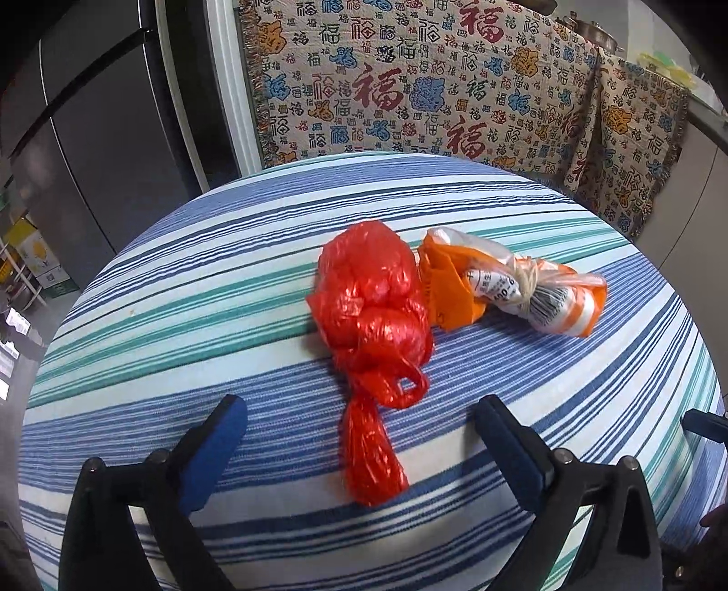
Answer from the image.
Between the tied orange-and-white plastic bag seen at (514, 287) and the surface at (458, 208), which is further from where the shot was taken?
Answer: the surface at (458, 208)
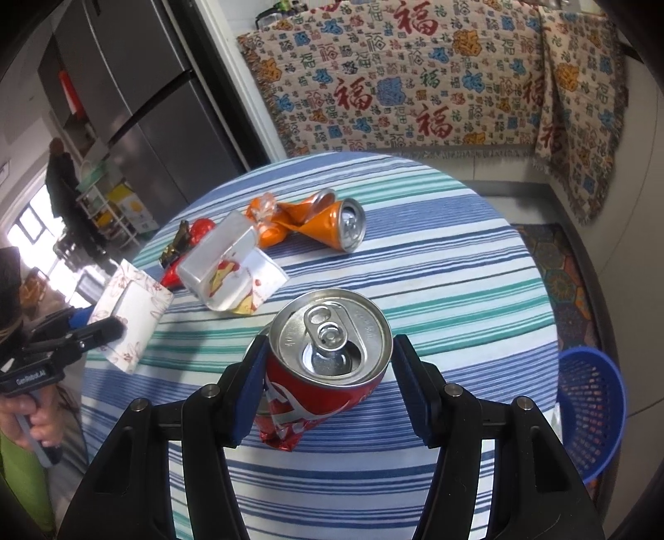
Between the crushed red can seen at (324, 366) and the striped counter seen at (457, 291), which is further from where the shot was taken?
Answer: the striped counter
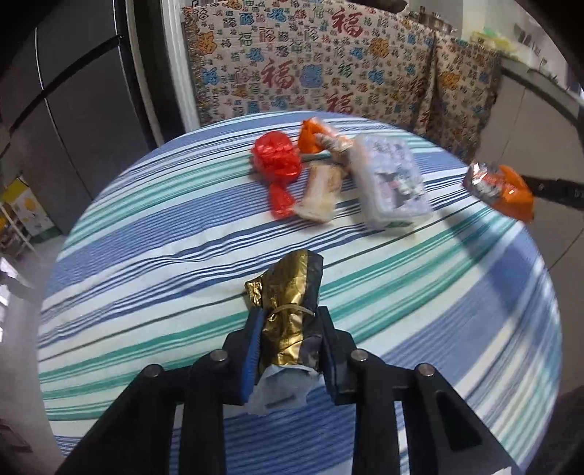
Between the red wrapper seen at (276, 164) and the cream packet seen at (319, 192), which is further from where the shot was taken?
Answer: the red wrapper
